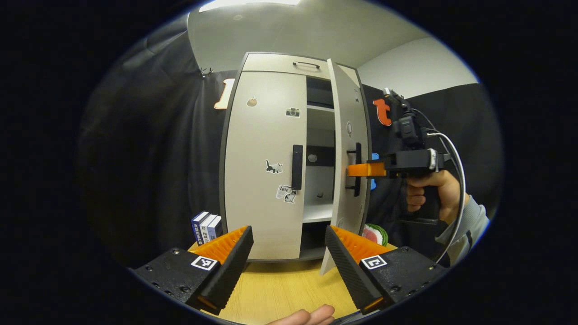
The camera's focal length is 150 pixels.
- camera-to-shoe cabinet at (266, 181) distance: 414 millimeters.
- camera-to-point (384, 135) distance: 830 millimeters.
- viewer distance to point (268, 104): 419 millimeters.
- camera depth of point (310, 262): 527 millimeters.
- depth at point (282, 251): 422 millimeters.
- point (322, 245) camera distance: 560 millimeters.
